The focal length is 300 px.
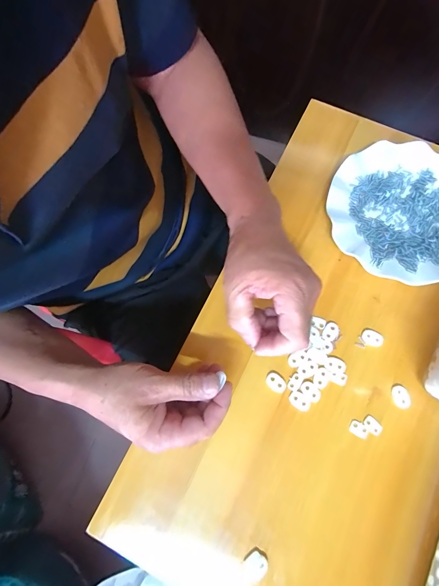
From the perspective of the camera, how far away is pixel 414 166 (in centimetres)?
38.3

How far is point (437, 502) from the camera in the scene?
0.306m

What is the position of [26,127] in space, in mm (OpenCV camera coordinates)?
(-126, -109, 197)

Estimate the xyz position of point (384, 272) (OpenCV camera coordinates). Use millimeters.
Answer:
(188, -23, 341)

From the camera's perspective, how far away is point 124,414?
0.819ft

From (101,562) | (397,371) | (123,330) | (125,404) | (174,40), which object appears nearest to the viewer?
(125,404)

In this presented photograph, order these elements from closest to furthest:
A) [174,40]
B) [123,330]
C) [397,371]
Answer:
1. [174,40]
2. [397,371]
3. [123,330]

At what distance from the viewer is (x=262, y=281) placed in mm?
244

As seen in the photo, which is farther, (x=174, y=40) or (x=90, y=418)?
(x=90, y=418)

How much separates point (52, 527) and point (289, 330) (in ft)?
2.564

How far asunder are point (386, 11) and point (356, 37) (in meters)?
0.064

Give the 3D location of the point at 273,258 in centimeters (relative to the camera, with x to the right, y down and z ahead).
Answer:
(4.3, -2.8, 24.3)

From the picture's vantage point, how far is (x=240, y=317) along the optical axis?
25.4cm

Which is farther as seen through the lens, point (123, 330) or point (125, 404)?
point (123, 330)

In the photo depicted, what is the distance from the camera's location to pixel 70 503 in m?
0.692

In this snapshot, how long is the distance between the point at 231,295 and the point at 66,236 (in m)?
0.158

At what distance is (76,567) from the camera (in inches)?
24.16

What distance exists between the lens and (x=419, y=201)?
375 mm

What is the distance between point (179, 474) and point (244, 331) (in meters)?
0.209

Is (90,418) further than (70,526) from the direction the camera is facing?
Yes

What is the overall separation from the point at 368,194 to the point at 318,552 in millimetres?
402

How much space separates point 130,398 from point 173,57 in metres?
0.320

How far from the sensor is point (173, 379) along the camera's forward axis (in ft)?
0.864
